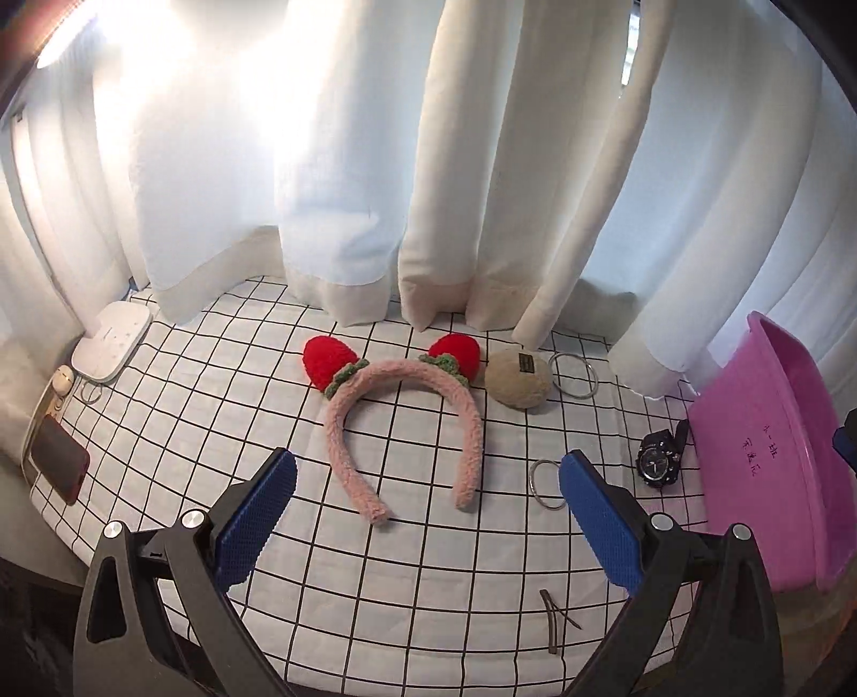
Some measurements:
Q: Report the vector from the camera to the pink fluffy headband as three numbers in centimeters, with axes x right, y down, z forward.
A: (2.0, 1.1, 32.9)
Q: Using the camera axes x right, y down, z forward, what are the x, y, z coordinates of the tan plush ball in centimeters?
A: (9.2, 1.6, 33.6)
